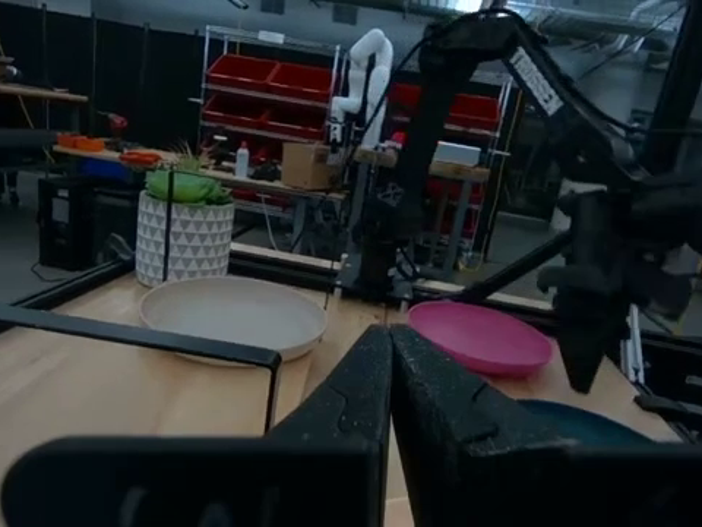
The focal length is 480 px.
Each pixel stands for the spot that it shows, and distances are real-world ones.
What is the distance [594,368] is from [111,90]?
529.9 cm

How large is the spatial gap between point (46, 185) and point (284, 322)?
10.150 feet

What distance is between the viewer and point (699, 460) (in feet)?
0.113

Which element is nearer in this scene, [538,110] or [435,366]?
[435,366]

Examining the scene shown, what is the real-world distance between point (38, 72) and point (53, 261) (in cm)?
267.7

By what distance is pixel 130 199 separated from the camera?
2.915 m

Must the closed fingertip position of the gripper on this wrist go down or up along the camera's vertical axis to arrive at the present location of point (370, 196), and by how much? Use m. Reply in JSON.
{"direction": "up", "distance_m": 0.124}

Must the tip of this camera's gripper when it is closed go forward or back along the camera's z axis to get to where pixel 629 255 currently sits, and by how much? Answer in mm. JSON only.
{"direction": "forward", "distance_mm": 364}

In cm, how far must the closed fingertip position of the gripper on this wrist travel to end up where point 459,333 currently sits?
62.0

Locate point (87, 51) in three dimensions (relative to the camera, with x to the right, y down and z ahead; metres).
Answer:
(-2.611, -2.090, 4.670)

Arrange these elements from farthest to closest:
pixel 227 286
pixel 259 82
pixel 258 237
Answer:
pixel 259 82
pixel 258 237
pixel 227 286

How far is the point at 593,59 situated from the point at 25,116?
5305 millimetres

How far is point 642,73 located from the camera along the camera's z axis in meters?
4.567

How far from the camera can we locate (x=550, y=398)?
1.848 feet

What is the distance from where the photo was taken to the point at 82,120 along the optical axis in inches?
173.01

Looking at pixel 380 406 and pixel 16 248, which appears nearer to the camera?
pixel 380 406

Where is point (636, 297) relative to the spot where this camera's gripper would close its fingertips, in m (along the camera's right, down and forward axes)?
(0.271, 0.014, 0.352)

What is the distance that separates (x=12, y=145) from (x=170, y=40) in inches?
75.03

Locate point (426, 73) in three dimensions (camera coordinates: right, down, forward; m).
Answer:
(0.102, -0.255, 0.639)

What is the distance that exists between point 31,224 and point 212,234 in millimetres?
3979

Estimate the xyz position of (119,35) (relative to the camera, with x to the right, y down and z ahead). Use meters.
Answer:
(-2.305, -2.261, 4.697)

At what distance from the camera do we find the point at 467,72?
0.618 meters

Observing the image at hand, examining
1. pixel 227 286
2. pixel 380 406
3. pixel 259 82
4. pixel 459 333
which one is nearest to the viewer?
pixel 380 406

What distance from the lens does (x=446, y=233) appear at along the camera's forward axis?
356.6cm

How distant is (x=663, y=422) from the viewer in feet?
1.833

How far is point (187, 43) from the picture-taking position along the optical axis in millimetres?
4751
